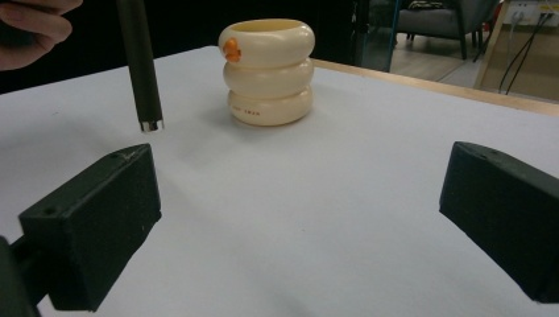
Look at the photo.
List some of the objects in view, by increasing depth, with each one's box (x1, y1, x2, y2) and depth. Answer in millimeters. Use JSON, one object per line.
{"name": "cream ribbed cup", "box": [219, 18, 315, 125], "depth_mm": 291}
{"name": "gray armchair", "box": [397, 0, 500, 59], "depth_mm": 2774}

